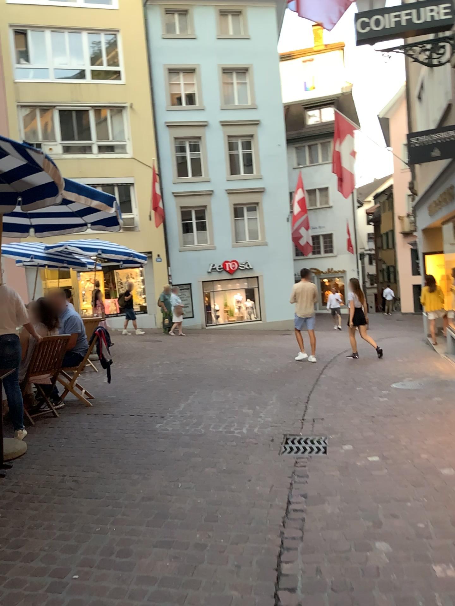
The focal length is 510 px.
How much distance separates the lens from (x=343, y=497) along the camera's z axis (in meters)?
3.07

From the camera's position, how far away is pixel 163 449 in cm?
408

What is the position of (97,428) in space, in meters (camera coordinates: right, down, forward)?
(-1.21, 1.24, 4.73)

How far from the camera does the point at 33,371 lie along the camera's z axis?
16.1 ft

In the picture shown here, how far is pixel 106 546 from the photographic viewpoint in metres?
2.61

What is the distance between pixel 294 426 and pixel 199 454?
1.09 m

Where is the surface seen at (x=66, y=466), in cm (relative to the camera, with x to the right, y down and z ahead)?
(-119, 126, 376)

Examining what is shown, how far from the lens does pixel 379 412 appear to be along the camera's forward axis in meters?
4.83

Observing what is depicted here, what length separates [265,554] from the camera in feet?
8.24

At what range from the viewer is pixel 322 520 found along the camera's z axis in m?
2.79

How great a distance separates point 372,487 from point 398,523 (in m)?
0.48

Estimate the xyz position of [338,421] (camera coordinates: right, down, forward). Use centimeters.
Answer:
(104, 116, 469)

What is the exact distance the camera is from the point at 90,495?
3.24m

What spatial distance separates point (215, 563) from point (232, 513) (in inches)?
19.8

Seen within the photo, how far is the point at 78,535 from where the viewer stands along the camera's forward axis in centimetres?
274
